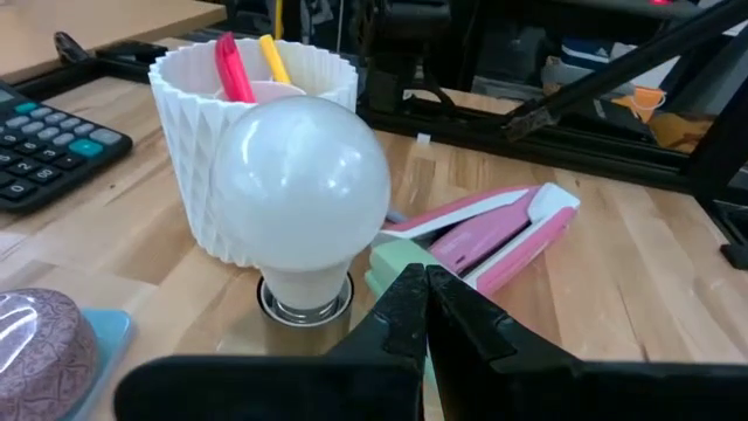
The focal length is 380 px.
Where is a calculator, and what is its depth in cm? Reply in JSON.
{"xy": [59, 147], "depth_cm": 31.2}
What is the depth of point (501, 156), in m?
0.426
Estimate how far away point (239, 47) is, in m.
0.258
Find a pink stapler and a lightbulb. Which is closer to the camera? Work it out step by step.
Pink stapler: at (486, 233), depth ≈ 27.5 cm
Lightbulb: at (299, 179), depth ≈ 11.0 cm
Compare the depths: 11.0 < 27.5
Answer: lightbulb
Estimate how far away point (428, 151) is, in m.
0.418
